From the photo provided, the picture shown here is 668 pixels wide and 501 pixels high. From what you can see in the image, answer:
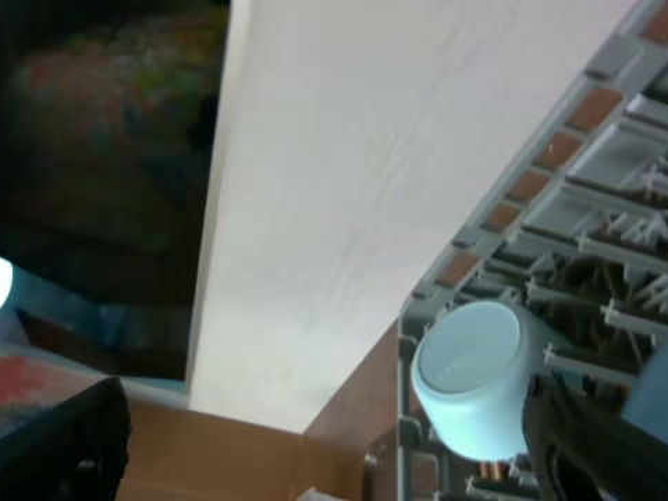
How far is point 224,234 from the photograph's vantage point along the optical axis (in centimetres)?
72.0

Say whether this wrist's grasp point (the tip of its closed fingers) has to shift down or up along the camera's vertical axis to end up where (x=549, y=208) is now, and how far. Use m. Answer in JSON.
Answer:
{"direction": "up", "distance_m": 0.071}

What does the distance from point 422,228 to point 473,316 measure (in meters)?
0.335

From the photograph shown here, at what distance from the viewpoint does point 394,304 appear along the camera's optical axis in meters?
0.813

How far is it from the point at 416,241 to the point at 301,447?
93.0 centimetres

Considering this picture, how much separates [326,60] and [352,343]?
59.8 centimetres

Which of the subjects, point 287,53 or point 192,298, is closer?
point 287,53

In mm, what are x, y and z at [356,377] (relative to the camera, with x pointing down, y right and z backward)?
(276, 49, -984)

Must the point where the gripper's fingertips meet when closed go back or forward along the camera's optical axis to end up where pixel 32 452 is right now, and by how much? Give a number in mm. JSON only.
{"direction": "back", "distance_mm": 32}

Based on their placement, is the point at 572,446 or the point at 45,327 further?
the point at 45,327

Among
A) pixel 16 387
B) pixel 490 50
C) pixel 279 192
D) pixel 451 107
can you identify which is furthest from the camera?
pixel 16 387

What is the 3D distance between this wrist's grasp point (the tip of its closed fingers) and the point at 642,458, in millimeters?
56

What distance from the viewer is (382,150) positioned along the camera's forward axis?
0.569 metres

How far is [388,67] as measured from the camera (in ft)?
1.595

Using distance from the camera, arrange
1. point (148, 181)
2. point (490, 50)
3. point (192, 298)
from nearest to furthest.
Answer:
point (490, 50) → point (148, 181) → point (192, 298)

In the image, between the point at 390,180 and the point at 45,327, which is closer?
the point at 390,180

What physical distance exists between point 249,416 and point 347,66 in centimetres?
112.4

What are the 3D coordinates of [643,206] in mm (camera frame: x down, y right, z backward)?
(-32, 225, -335)

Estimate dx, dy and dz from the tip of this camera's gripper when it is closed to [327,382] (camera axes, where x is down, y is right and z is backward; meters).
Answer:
(0.280, -0.012, -0.989)

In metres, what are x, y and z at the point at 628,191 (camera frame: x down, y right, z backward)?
(-0.046, 0.227, -0.355)

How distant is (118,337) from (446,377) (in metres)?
1.031

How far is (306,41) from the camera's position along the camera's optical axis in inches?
18.63

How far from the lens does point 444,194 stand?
2.001 ft

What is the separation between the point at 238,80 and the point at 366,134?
16.4 centimetres

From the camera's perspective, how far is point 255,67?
1.651ft

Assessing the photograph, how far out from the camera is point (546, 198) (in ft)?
1.274

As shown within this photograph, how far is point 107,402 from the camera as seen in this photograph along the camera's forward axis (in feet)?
0.279
